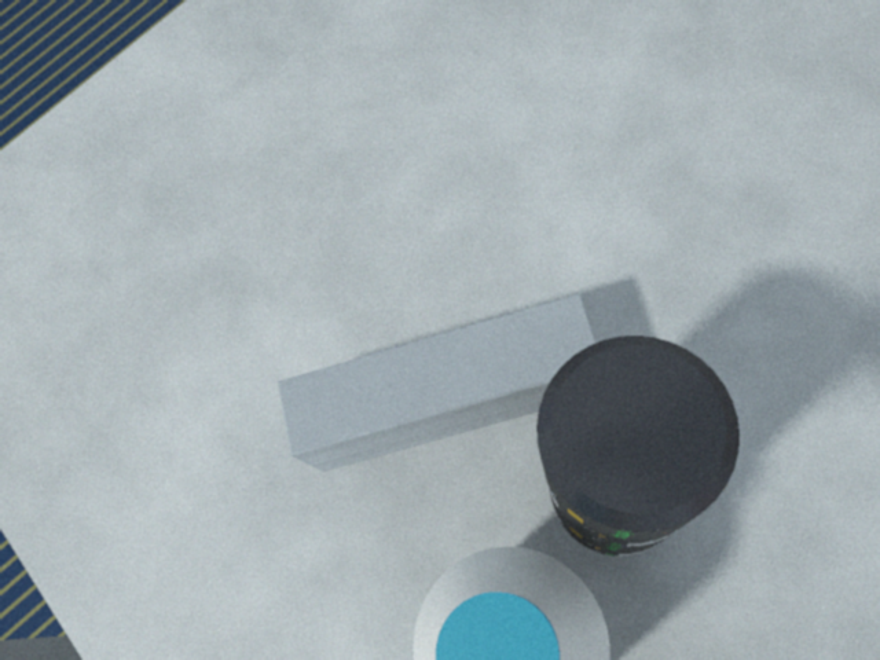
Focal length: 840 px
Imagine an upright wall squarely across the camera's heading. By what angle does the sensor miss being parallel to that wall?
70 degrees

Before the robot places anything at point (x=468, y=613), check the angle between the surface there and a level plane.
0 degrees

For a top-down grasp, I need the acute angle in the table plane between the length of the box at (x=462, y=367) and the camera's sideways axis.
14 degrees

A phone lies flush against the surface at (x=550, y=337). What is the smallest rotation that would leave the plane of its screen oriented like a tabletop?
0 degrees

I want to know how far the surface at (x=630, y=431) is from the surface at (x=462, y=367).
4 in

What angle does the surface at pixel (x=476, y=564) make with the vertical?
29 degrees

